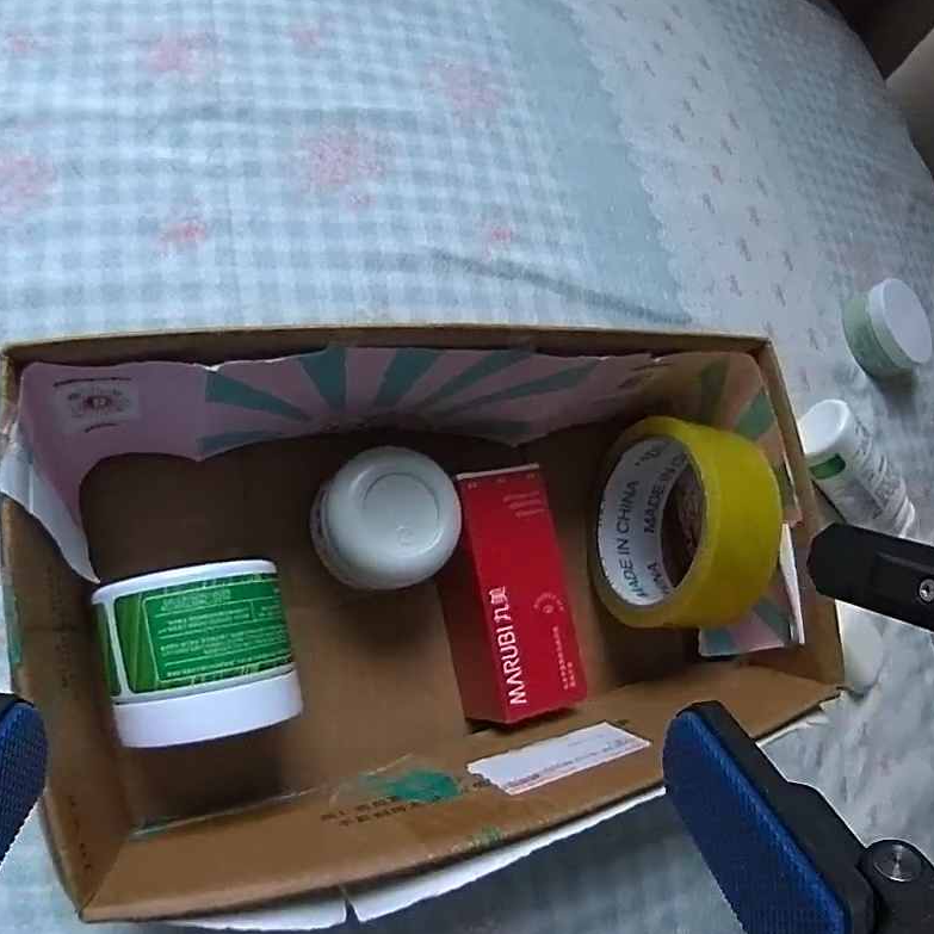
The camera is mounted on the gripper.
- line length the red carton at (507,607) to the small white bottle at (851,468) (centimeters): 25.9
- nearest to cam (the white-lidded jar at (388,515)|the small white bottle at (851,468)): white-lidded jar
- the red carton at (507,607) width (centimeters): 5.3
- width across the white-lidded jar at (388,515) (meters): 0.058
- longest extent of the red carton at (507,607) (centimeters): 10.3
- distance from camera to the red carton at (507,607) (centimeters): 29.0
